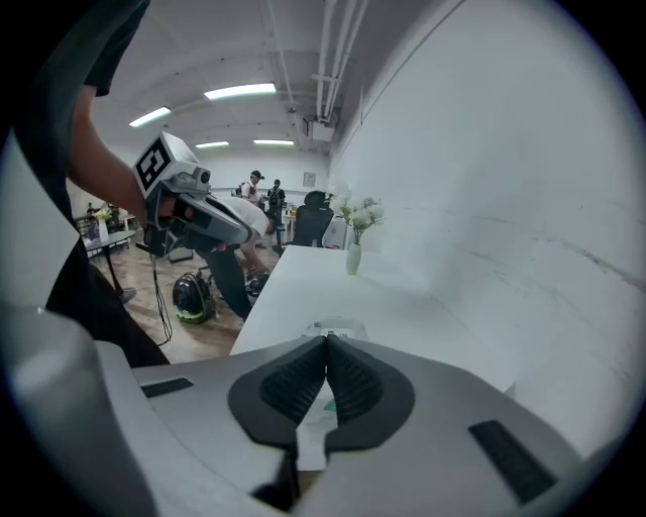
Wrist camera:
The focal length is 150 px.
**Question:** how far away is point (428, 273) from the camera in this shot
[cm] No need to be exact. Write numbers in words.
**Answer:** Fifty-eight centimetres

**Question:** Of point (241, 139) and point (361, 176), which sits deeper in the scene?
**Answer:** Point (241, 139)

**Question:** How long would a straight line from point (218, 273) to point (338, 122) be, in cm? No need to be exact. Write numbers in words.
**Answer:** Four hundred seventy-two centimetres

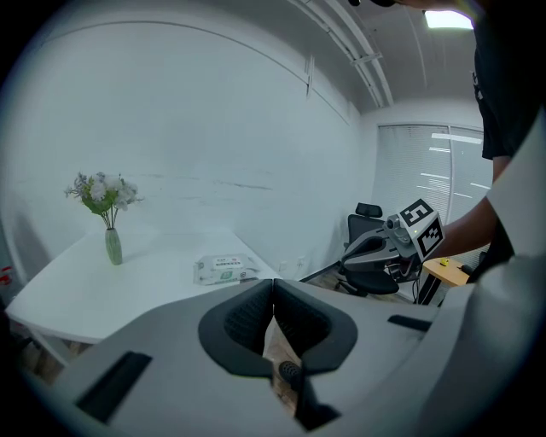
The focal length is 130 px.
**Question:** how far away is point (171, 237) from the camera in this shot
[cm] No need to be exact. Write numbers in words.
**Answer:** Sixty-two centimetres

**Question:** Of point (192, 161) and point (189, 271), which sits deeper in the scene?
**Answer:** Point (192, 161)

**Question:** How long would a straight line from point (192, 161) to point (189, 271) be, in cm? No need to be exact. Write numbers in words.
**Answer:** Sixty-one centimetres

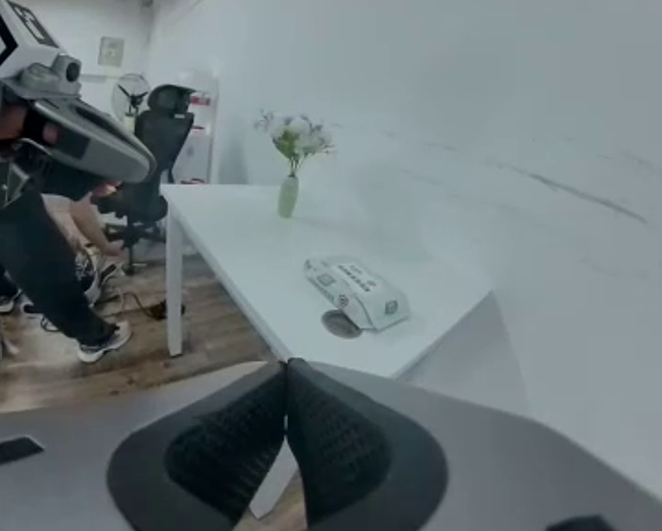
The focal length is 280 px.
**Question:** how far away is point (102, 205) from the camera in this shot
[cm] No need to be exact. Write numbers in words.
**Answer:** One hundred forty-seven centimetres

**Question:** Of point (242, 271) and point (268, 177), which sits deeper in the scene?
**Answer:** Point (268, 177)

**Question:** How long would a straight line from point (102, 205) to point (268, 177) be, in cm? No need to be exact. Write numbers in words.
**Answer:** One hundred nineteen centimetres

